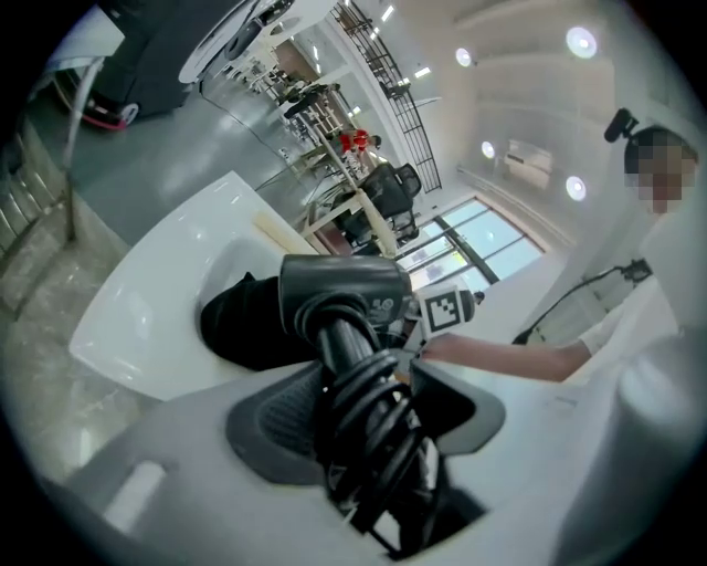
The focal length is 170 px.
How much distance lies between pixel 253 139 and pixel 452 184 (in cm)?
671.5

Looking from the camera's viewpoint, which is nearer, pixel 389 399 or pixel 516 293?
pixel 389 399

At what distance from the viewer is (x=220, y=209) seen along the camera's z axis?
0.227 m

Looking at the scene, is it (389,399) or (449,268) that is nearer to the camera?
(389,399)

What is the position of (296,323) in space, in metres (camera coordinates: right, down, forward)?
(-0.052, 0.034, 0.127)

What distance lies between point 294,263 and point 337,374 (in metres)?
0.090

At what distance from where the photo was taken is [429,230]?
5.456 meters

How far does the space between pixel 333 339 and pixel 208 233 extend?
254 mm

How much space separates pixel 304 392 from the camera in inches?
3.19

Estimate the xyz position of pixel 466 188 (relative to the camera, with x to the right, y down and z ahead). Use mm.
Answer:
(3895, -3437, 5108)

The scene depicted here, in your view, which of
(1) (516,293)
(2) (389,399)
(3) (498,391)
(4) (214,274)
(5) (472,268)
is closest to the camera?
(3) (498,391)

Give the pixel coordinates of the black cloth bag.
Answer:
(238, 326)

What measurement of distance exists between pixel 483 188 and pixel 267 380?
7.154 meters

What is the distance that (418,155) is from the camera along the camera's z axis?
183.55 inches

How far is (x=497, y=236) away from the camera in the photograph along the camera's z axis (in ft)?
13.430

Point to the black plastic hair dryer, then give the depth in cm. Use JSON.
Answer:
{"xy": [338, 293], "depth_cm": 12.9}

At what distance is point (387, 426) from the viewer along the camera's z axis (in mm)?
75

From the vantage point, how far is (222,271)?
0.678 ft

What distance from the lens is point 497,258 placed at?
3.852 m
